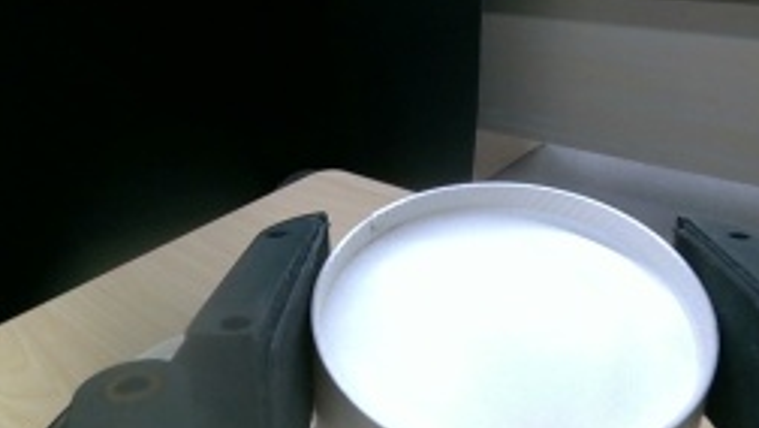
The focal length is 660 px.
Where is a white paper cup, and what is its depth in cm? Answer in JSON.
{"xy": [516, 330], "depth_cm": 8.4}
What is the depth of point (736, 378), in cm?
8.3
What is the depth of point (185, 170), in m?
1.047
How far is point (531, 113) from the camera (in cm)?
169.8
